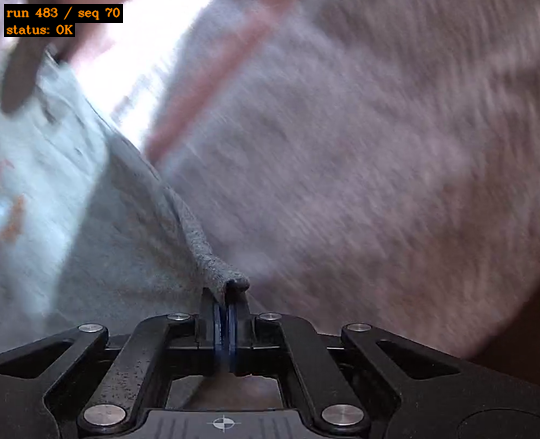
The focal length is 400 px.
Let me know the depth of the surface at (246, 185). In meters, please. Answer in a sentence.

Seen from the camera, the surface at (246, 185) lies at a depth of 0.230 m.

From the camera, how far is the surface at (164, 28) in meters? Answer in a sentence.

The distance from the camera to the surface at (164, 28) comes out to 0.319 m.

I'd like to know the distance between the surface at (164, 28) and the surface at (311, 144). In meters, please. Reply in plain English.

Straight-line distance, the surface at (164, 28) to the surface at (311, 144): 0.202 m.

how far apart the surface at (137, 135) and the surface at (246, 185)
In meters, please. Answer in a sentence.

The surface at (246, 185) lies at a distance from the surface at (137, 135) of about 0.128 m.

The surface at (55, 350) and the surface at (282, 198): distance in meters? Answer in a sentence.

The surface at (55, 350) and the surface at (282, 198) are 0.151 m apart.

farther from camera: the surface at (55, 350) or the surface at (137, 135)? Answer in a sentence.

Checking the surface at (55, 350) against the surface at (137, 135), the farther from the camera turns out to be the surface at (137, 135).

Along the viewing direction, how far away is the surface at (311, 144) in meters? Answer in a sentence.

The camera sees the surface at (311, 144) at a depth of 0.212 m.

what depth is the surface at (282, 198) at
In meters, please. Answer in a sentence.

In this image, the depth of the surface at (282, 198) is roughly 0.212 m.

